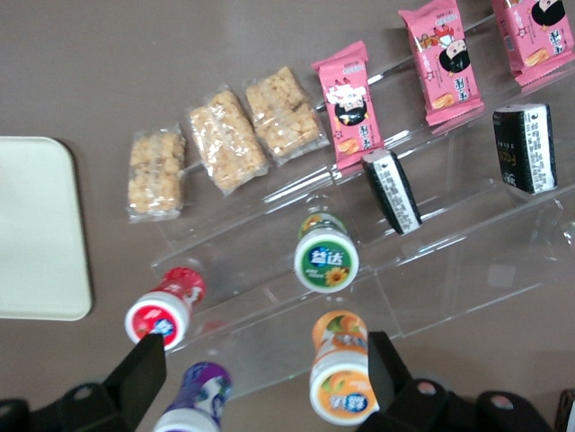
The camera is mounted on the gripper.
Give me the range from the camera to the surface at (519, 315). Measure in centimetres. Depth: 47.8 cm.
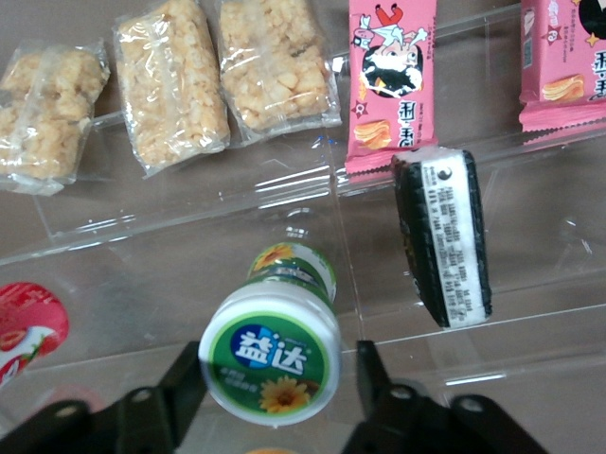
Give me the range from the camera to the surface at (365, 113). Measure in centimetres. Depth: 21.4 cm.
